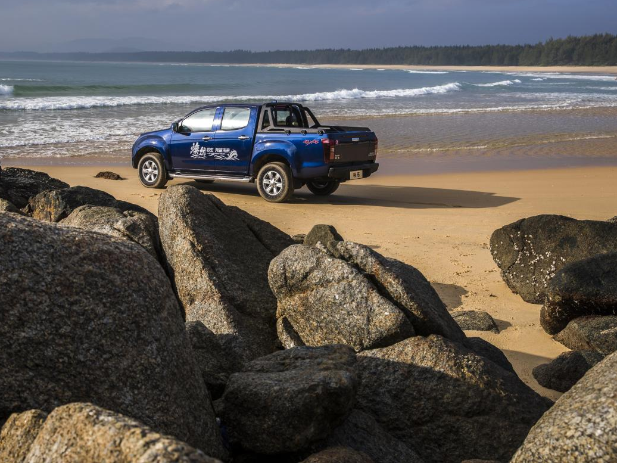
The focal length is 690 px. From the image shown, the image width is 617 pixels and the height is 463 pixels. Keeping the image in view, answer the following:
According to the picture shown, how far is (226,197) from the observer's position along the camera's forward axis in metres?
13.2

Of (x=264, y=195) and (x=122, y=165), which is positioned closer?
(x=264, y=195)

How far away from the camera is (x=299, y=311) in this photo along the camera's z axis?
15.9 feet

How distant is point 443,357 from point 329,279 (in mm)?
1022

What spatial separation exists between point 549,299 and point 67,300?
440cm

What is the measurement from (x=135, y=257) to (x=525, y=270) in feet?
16.8

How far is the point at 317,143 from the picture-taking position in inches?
475

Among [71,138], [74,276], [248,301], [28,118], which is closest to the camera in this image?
[74,276]

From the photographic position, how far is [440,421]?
12.9 ft

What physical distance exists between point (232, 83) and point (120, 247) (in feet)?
202

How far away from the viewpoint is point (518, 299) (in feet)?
23.4

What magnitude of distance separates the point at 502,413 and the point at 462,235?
5.95m

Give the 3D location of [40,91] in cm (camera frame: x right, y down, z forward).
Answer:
(-1713, -894, 4444)

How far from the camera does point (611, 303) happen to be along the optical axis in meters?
5.71

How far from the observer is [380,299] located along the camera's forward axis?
4.52m

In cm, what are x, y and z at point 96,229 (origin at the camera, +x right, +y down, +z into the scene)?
(-184, -2, 601)

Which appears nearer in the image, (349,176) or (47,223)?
(47,223)

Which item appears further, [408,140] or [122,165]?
[408,140]

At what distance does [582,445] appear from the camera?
2467mm

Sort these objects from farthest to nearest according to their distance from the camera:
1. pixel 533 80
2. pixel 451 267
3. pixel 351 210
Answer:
pixel 533 80, pixel 351 210, pixel 451 267

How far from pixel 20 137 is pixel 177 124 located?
10.8m

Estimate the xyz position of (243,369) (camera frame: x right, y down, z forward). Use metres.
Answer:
(-0.37, 0.78, 3.91)

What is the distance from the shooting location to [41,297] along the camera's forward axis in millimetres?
2797
